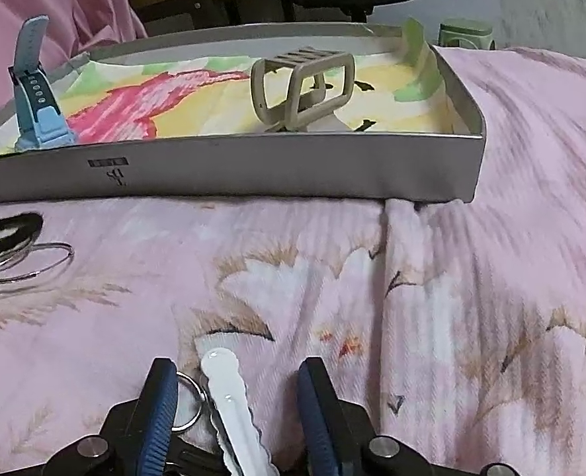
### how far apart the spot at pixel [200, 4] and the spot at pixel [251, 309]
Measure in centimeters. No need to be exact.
100 centimeters

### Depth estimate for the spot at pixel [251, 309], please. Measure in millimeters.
137 millimeters

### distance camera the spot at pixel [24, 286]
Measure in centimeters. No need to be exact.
13 centimeters

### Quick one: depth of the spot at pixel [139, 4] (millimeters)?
897 millimeters

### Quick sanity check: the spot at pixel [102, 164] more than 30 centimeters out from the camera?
No

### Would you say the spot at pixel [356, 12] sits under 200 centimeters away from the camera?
Yes

